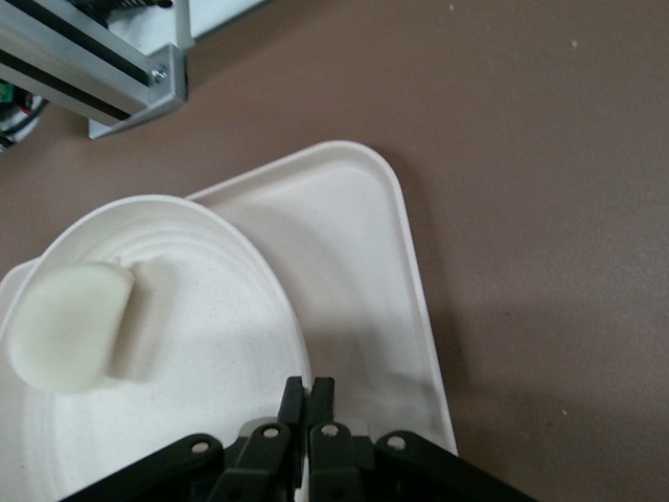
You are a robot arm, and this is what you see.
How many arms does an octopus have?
An octopus has eight arms.
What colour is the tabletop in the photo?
Brown
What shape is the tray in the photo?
Rectangular with rounded corners
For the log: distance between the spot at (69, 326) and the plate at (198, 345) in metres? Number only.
0.063
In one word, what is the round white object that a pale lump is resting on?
Plate
